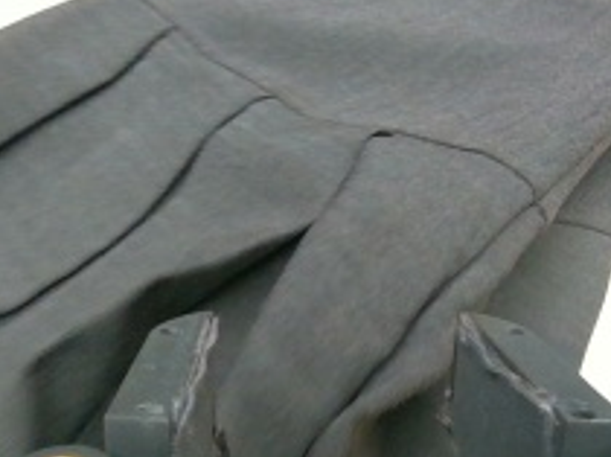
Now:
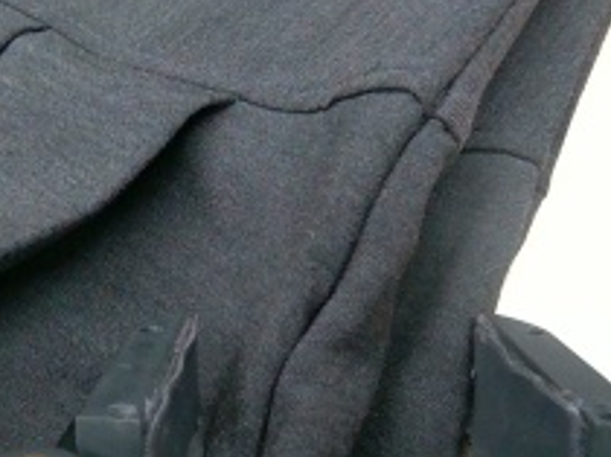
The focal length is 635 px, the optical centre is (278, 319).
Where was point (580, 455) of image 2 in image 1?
on the gripper
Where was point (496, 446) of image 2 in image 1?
on the gripper
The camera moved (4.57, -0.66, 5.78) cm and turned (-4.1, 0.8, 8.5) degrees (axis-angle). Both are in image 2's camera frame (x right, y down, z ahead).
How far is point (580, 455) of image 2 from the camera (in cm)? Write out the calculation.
In image 1: it moves with the camera, so can't triangulate
Depth by eye ≈ 7.2 cm
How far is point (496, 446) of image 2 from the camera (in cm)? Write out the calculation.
In image 1: it moves with the camera, so can't triangulate
Depth by eye ≈ 9.1 cm
